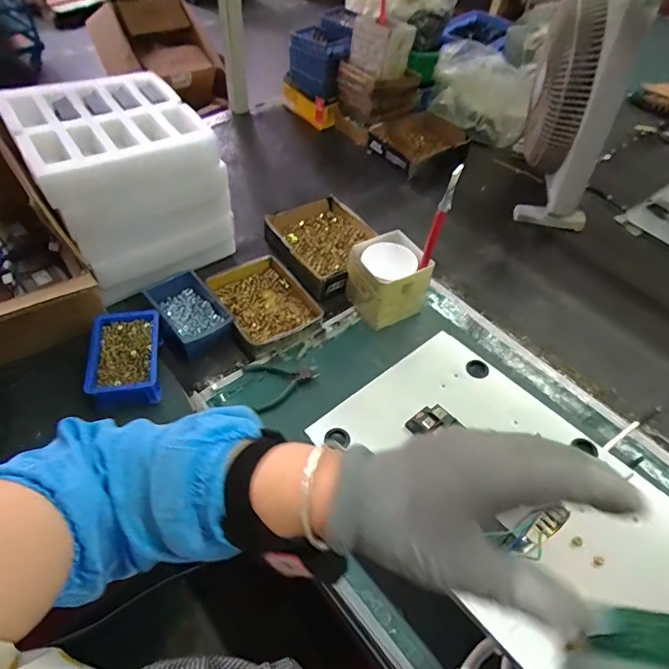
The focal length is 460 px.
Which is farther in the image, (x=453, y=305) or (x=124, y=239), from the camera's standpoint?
(x=453, y=305)

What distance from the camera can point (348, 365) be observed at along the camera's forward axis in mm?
767

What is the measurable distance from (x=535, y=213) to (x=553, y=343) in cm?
36.7

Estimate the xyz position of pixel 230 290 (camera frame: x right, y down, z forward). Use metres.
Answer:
(-0.185, -0.077, 0.813)

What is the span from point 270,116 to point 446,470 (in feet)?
4.09

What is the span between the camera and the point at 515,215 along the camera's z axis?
41.48 inches

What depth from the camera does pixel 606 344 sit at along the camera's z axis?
84.3 cm

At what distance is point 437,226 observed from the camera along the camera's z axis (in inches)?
27.50

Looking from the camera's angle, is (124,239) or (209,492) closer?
(209,492)

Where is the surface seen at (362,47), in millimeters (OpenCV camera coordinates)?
(65, -676, 1114)

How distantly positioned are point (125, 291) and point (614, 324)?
0.88 m

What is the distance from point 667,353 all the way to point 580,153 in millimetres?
407

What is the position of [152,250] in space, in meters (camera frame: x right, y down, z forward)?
(-0.295, -0.136, 0.739)

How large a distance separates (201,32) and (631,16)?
1879 millimetres

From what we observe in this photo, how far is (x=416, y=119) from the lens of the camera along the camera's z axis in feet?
4.10

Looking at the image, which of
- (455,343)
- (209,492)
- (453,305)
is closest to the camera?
(209,492)

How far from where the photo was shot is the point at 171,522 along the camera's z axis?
28.2 cm

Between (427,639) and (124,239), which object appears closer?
(427,639)

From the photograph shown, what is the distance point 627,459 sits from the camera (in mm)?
677

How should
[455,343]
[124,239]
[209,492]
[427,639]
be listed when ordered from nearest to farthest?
[209,492] < [427,639] < [455,343] < [124,239]

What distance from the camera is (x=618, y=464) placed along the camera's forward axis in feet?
1.73

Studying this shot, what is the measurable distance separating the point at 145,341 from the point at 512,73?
1.10 metres

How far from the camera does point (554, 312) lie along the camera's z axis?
886 mm
